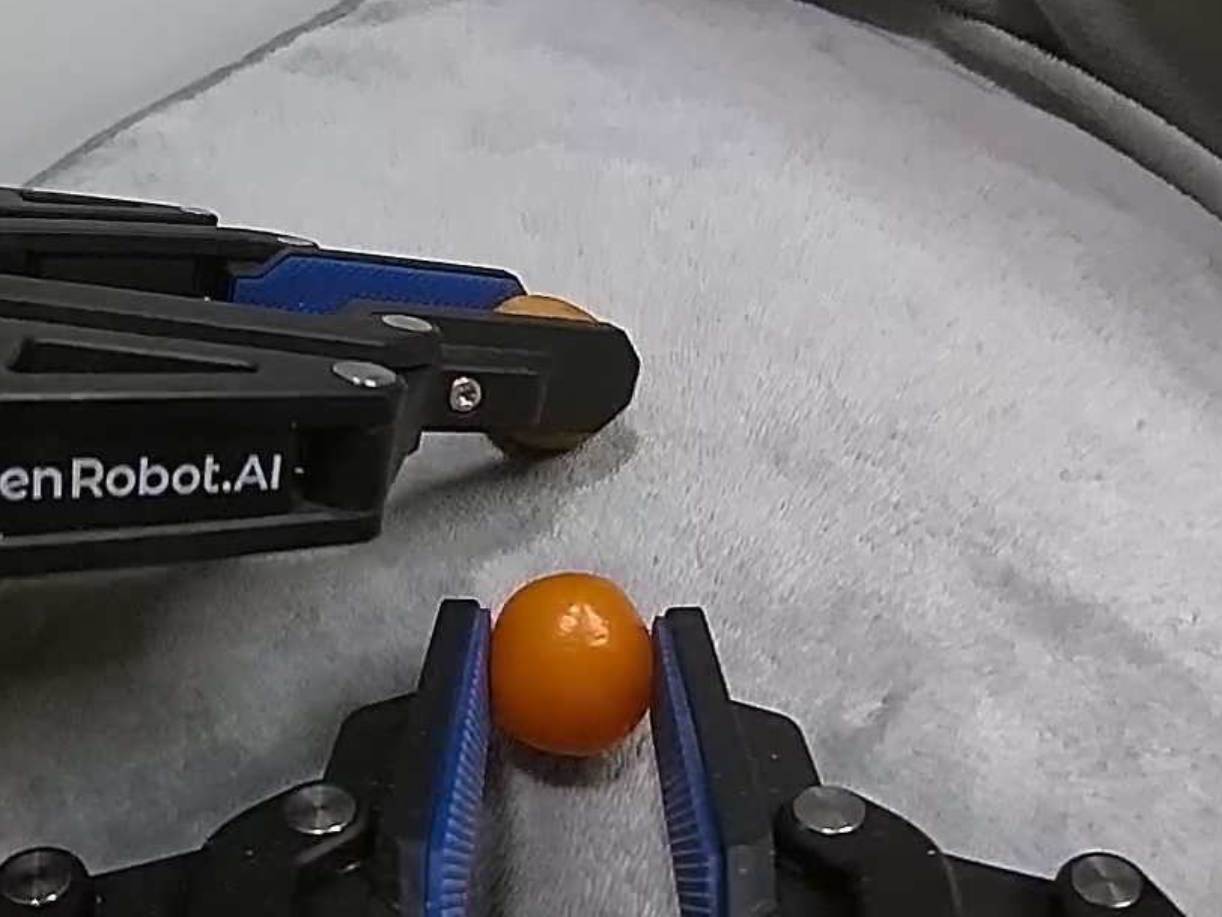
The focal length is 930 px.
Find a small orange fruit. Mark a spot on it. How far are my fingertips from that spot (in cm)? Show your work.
Where the fingertips would meet: at (567, 656), depth ≈ 12.9 cm
Small orange fruit: at (572, 646), depth ≈ 11.8 cm
Ahead = object depth - fingertip depth = 11.8 - 12.9 = -1.1 cm
Right of the fingertips ≈ 0.1 cm
Down from the fingertips ≈ -0.5 cm
Total distance = √(ahead² + right² + down²) = √((-1.1)² + 0.1² + (-0.5)²) = 1.2 cm
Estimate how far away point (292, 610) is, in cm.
15.6
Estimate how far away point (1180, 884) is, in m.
0.10
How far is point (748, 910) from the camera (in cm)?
6.9
